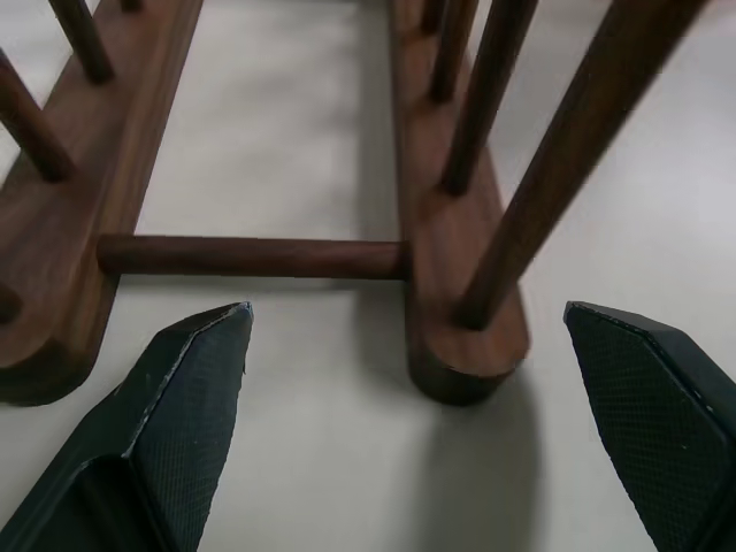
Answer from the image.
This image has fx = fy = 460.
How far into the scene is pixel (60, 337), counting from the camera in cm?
9.6 cm

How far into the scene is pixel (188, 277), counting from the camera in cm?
12.2 cm

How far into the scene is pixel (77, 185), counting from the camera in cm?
11.6 cm

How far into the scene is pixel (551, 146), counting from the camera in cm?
5.8 cm

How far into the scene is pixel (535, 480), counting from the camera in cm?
10.1 cm

